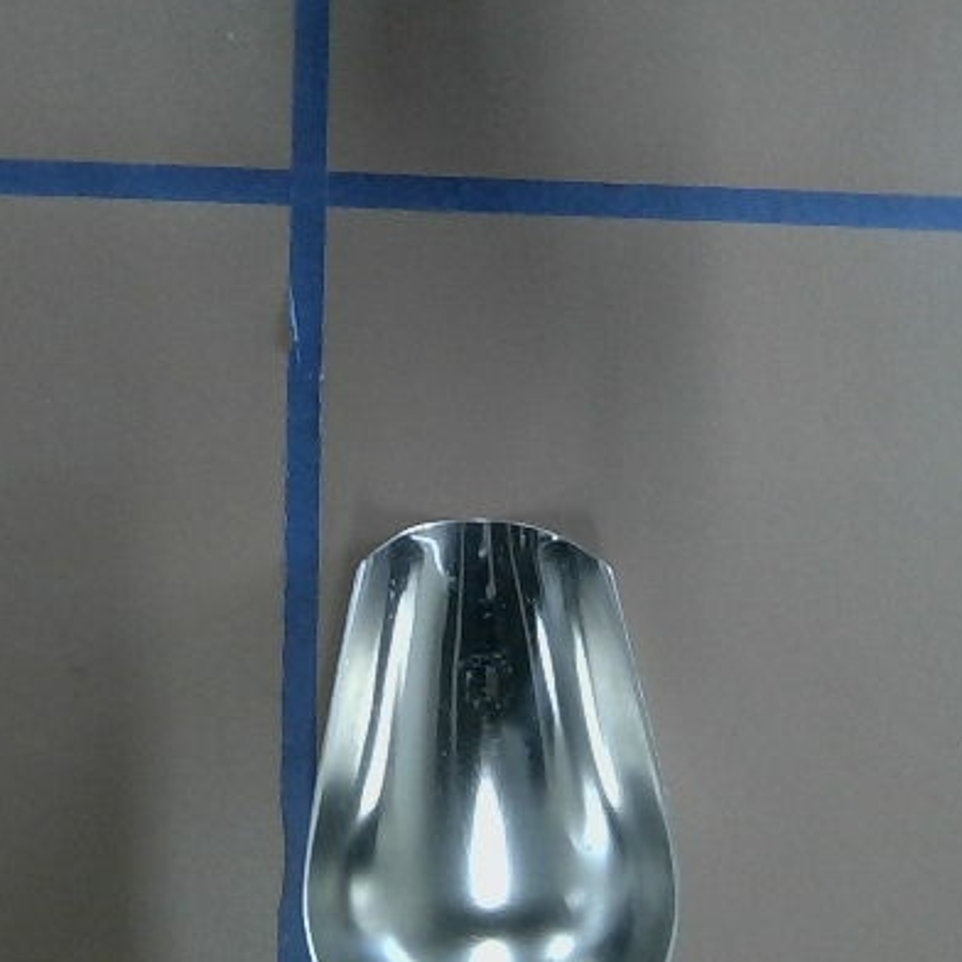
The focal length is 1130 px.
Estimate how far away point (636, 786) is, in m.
0.32
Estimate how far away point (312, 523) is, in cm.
32.9
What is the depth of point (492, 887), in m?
0.31
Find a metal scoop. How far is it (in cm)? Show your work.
Position in the image: (492, 803)
Edge pixels: (310, 834), (668, 834)
Size in pixels = 668 - 310 = 358 px
True size ≈ 10.1 cm
Distance from the camera = focal length · true size / size in pixels = 1130 · 10.1 / 358 = 31.9 cm
